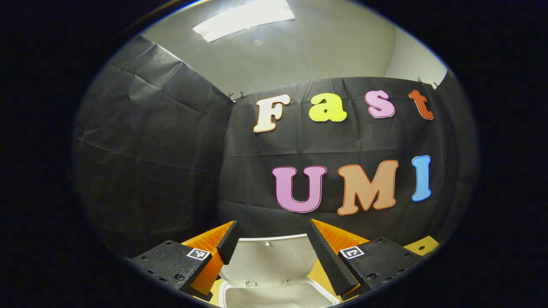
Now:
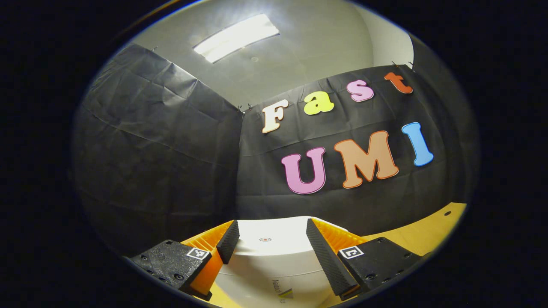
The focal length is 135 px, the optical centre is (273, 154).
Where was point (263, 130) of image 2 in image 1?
[255, 128]
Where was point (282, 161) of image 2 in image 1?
[274, 171]
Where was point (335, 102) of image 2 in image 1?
[349, 112]
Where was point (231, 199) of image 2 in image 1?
[212, 206]
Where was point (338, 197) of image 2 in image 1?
[329, 222]
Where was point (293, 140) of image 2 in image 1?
[289, 150]
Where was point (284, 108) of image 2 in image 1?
[284, 106]
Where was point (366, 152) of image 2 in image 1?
[371, 181]
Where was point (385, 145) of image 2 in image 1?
[392, 176]
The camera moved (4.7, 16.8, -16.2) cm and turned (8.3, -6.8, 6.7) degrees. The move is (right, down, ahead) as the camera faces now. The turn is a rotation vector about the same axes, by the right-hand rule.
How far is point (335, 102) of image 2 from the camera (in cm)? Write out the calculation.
In image 1: (349, 112)
Lens distortion: too large to triangulate
Estimated depth ≈ 78.7 cm
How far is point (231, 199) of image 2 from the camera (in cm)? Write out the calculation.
In image 1: (212, 206)
Lens distortion: too large to triangulate
Estimated depth ≈ 92.5 cm
